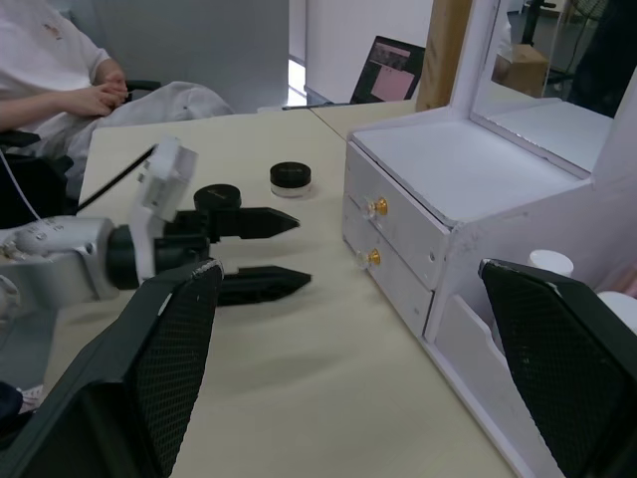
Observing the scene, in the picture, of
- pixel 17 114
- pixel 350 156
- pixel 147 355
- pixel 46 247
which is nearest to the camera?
pixel 147 355

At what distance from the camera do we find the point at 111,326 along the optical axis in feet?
0.212

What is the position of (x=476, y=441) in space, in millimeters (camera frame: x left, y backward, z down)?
(-99, -246, 131)

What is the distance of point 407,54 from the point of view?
3.389ft

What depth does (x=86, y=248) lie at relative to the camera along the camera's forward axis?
0.257 m

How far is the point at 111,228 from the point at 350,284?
0.202 metres

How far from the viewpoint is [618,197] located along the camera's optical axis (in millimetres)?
279

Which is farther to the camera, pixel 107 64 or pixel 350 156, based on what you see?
pixel 107 64

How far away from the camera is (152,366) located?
0.063 m

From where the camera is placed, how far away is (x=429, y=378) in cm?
28.2

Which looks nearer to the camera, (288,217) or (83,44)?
(288,217)

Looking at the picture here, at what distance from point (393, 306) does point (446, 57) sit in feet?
1.134

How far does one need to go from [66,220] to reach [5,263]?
4.4cm

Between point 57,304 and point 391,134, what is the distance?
290 millimetres

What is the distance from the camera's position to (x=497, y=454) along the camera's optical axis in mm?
240

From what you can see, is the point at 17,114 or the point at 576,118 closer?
the point at 576,118

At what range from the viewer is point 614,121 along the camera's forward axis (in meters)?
0.245

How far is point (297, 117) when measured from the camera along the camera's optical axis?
73.2 cm

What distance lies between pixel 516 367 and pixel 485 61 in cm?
33.1

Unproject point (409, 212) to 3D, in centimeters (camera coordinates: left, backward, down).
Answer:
(-6.3, -27.5, -1.6)

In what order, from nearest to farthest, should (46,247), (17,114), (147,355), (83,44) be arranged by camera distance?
(147,355) < (46,247) < (17,114) < (83,44)

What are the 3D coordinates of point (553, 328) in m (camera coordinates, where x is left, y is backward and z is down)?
(-0.044, -0.074, 0.018)

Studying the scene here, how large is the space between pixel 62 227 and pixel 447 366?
0.931 feet
